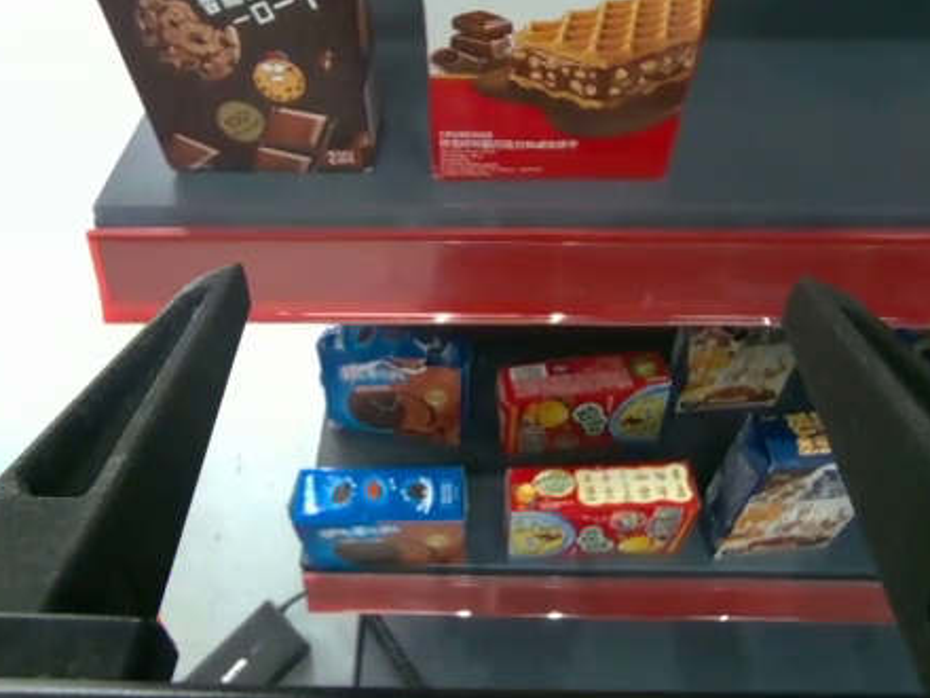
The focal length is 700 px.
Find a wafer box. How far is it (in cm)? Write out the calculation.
Position in the image: (567, 22)
Endpoints: (430, 62), (698, 62)
Size in the image = 698 - 430 = 268 px
Actual size ≈ 9.1 cm
Distance = focal length × actual size / size in the image = 700 × 9.1 / 268 = 23.8 cm
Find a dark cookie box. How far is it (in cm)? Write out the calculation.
Position in the image: (237, 17)
Endpoints: (125, 59), (370, 59)
Size in the image = 370 - 125 = 245 px
Actual size ≈ 8.8 cm
Distance = focal length × actual size / size in the image = 700 × 8.8 / 245 = 25.1 cm
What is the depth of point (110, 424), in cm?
9.1
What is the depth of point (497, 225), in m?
0.271
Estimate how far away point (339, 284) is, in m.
0.274
